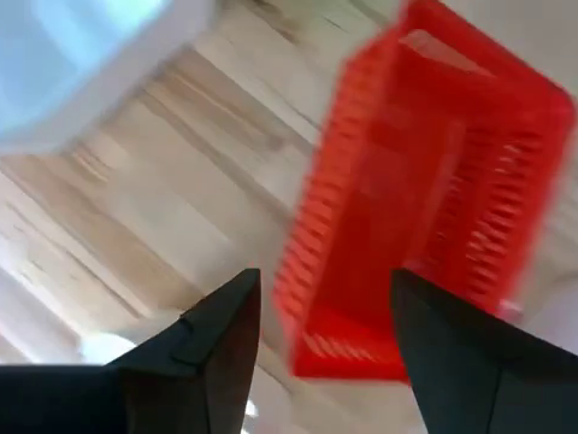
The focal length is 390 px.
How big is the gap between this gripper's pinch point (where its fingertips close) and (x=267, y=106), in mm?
189

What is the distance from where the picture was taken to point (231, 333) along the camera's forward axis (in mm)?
72

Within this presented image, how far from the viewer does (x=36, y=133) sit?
0.25 meters

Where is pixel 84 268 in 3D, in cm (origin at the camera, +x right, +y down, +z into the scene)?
(-15.5, 3.9, 29.7)

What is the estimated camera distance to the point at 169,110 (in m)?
0.28

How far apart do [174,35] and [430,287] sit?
254 mm

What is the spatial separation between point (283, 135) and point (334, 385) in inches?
7.02

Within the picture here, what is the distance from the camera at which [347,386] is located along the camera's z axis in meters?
0.27

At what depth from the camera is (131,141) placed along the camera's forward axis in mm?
286

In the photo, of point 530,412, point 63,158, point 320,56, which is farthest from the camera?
point 63,158

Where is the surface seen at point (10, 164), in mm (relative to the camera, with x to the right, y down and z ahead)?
(-215, -40, 301)

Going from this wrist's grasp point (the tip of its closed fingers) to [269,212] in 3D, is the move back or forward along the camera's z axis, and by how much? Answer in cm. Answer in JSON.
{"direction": "forward", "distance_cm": 16.4}

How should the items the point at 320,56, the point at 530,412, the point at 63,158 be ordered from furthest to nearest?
the point at 63,158
the point at 320,56
the point at 530,412

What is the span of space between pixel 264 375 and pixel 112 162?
0.19m

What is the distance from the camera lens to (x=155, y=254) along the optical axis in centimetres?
28.8

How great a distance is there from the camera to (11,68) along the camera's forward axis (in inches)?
11.69

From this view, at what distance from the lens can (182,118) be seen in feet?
0.92

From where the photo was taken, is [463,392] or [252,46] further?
[252,46]

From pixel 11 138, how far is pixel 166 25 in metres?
0.12

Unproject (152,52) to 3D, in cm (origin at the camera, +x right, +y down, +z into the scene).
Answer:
(-9.3, -11.2, 26.7)

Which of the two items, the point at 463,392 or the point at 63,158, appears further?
the point at 63,158

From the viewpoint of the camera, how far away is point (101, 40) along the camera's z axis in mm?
284

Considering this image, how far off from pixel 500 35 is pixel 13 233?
377mm

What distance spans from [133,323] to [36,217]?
0.364ft

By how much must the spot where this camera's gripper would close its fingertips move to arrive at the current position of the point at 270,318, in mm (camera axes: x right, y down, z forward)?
(-25, 53, 169)

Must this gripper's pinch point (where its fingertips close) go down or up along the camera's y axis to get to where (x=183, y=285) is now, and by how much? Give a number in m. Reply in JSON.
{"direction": "down", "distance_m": 0.030}
